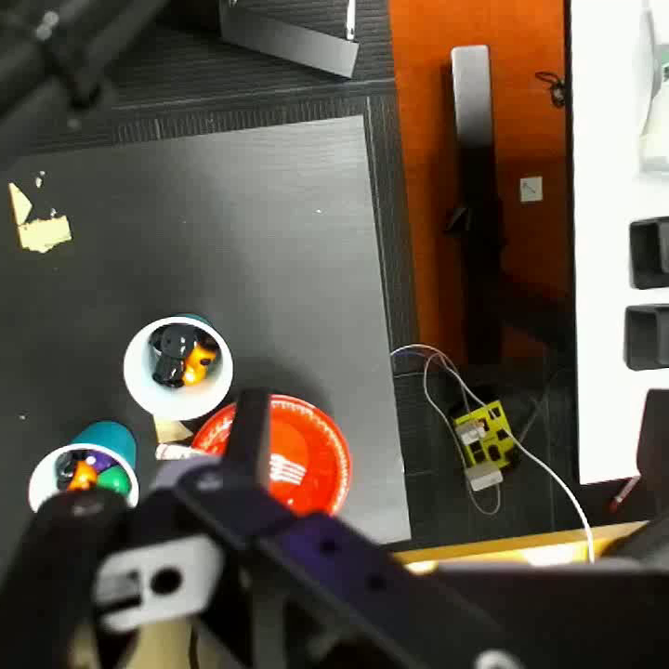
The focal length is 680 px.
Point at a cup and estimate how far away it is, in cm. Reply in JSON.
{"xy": [185, 402], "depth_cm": 66.2}
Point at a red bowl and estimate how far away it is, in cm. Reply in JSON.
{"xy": [308, 447], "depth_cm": 78.5}
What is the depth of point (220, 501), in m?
0.111
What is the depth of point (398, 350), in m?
1.663
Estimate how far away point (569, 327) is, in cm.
99.9
